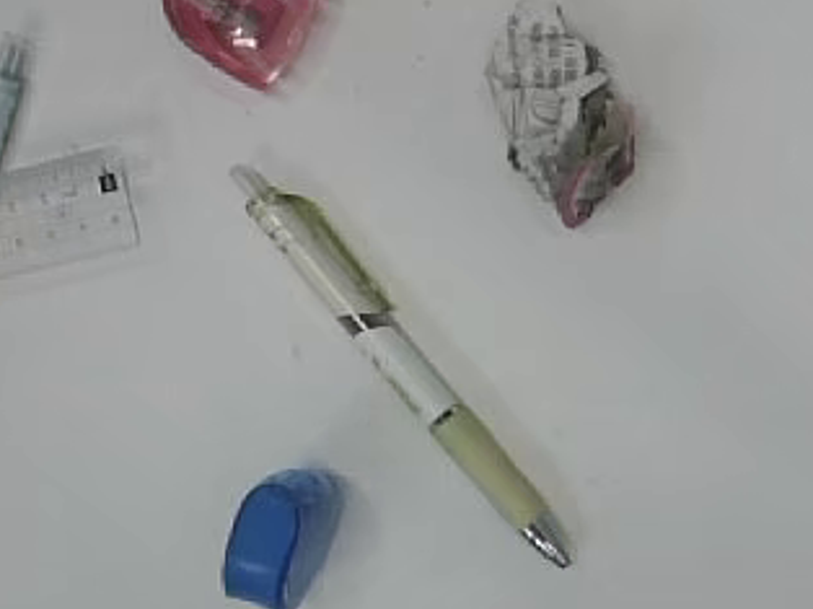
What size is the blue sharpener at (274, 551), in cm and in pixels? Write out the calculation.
Actual span ≈ 3.9 cm
Edges: (254, 603), (306, 470)
Span in the image = sqrt((306 - 254)^2 + (603 - 470)^2) = 143 px
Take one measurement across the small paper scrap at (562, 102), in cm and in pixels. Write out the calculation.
Actual span ≈ 3.6 cm
Edges: (509, 150), (605, 64)
Span in the image = sqrt((605 - 509)^2 + (150 - 64)^2) = 129 px
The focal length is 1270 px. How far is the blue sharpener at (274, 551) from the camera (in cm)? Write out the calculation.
Distance from the camera = focal length * actual span / span in the image = 1270 * 3.9 / 143 = 34.6 cm
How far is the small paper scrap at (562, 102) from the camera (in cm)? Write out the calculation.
Distance from the camera = focal length * actual span / span in the image = 1270 * 3.6 / 129 = 35.4 cm
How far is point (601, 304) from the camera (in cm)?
35.9
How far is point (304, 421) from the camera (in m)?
0.37
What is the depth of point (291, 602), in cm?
35.2
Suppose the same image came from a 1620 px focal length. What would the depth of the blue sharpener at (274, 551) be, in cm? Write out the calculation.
Distance from the camera = focal length * actual span / span in the image = 1620 * 3.9 / 143 = 44.2 cm
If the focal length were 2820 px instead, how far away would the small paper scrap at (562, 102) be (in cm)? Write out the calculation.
Distance from the camera = focal length * actual span / span in the image = 2820 * 3.6 / 129 = 78.7 cm
